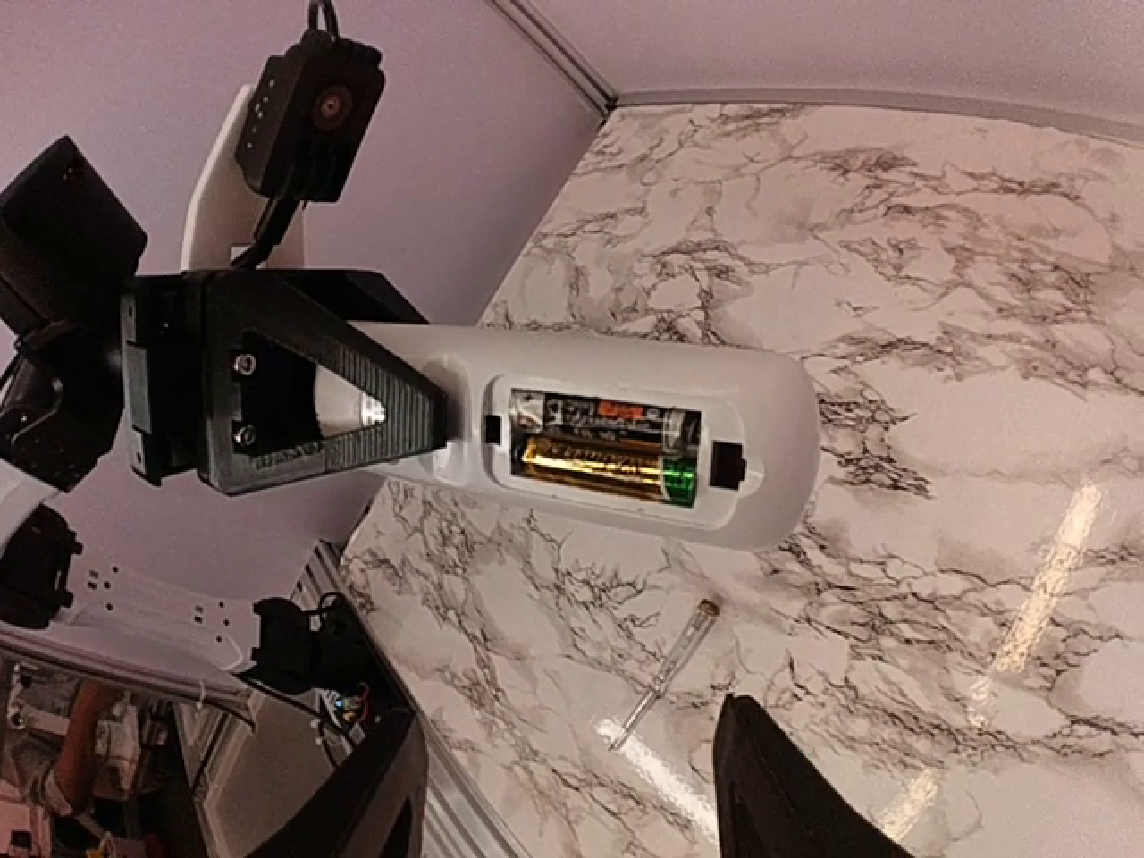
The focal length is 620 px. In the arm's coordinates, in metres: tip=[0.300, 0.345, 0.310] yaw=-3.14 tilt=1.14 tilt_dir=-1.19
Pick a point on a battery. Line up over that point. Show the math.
Battery: at (626, 472)
Going straight down, the gripper lands at: (888, 720)
Offset right in the image ≈ 0.002 m
Offset up in the image ≈ 0.055 m
Image right, in the arm's axes = (cos(yaw), sin(yaw)) = (cos(-3.14), sin(-3.14)) = (-1.000, -0.002)
Image up, in the arm's axes = (-sin(yaw), cos(yaw)) = (0.002, -1.000)
Move = offset right * image right + offset up * image up = 0.002 * (-1.000, -0.002) + 0.055 * (0.002, -1.000) = (-0.002, -0.055) m
New position = tip + move = (0.300, 0.345) + (-0.002, -0.055) = (0.298, 0.290) m
Length of the move = sqrt((-0.002)^2 + (-0.055)^2) = 0.055 m
Lined up before moving (within 0.02 m)? 0.055 >= 0.02, so no
